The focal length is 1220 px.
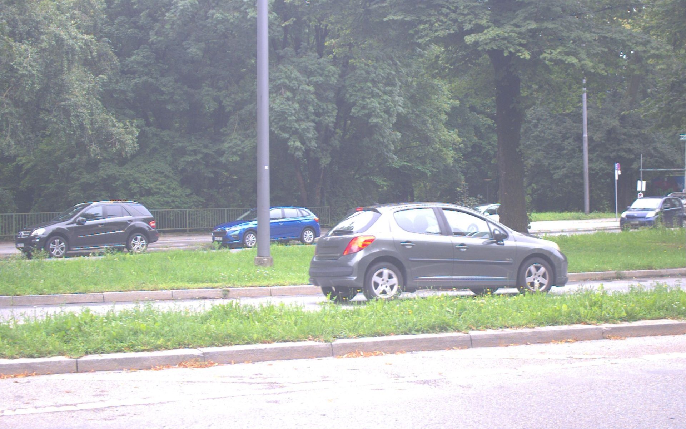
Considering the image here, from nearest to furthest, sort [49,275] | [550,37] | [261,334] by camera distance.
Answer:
1. [261,334]
2. [49,275]
3. [550,37]

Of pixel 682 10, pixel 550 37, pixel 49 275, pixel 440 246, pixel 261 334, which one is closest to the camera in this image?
pixel 261 334

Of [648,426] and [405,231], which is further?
[405,231]

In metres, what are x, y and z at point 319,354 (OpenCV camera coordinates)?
(-0.19, 1.28, 10.91)

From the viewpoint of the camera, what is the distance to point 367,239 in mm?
17250

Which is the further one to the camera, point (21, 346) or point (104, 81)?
point (104, 81)

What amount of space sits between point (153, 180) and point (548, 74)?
2594 centimetres

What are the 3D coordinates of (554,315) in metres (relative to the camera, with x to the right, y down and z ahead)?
(2.16, 1.05, 12.36)

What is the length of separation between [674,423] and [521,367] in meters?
2.54

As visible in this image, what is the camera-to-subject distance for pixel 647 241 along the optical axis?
104ft

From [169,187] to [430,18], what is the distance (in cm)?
2720

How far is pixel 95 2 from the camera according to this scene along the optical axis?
51302 mm

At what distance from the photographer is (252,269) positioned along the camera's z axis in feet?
71.3

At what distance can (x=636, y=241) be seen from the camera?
31.5m

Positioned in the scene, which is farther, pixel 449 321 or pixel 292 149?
pixel 292 149

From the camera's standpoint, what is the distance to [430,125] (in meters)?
56.9

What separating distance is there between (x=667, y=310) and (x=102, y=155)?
125ft

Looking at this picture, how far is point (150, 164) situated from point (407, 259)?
37.2 m

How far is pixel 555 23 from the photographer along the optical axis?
26495 millimetres

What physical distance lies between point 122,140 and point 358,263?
31793 millimetres

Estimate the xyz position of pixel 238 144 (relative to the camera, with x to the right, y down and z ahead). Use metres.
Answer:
(-4.28, -2.71, 51.35)

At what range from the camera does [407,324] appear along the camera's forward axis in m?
11.7

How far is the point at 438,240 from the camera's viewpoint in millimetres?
17663
